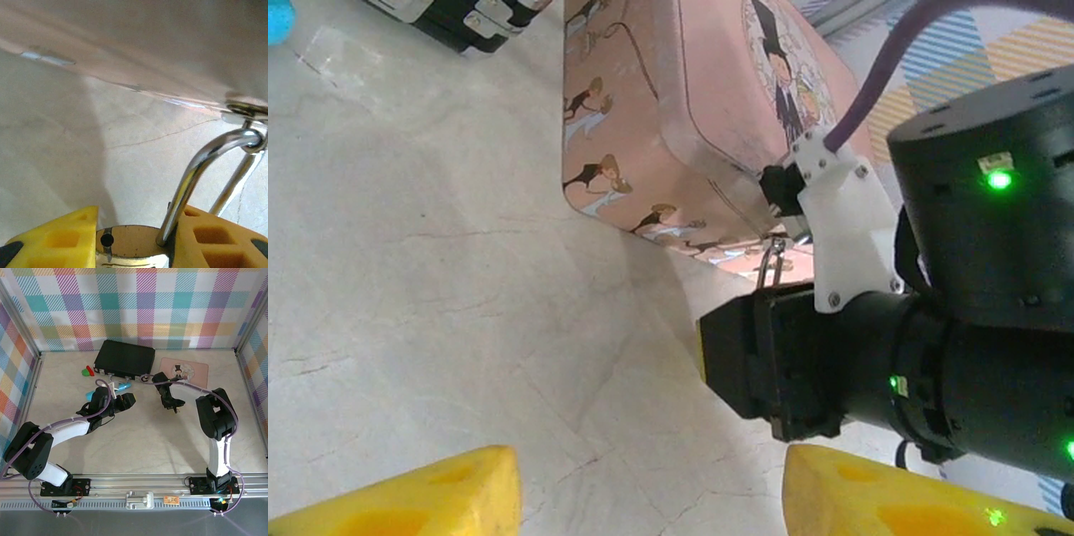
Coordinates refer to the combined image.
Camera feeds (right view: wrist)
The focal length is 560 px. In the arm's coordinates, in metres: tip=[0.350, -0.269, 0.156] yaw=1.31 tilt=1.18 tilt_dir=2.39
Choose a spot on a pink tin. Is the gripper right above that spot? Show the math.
Pink tin: at (669, 77)
Spot straight below the gripper: (322, 519)
Gap right in the picture ≈ 0.070 m
Gap up in the picture ≈ 0.182 m
Picture right, in the arm's axes = (cos(yaw), sin(yaw)) = (cos(1.31), sin(1.31)) = (0.258, 0.966)
Picture up, in the arm's axes = (-sin(yaw), cos(yaw)) = (-0.966, 0.258)
Move = gap right × picture right + gap up × picture up = 0.070 × (0.258, 0.966) + 0.182 × (-0.966, 0.258) = (-0.158, 0.115) m
Target = tip + move = (0.350, -0.269) + (-0.158, 0.115) = (0.192, -0.154) m
Length of the move = √((-0.158)² + 0.115²) = 0.195 m
Lined up (within 0.02 m)? 0.195 ≥ 0.02, so no
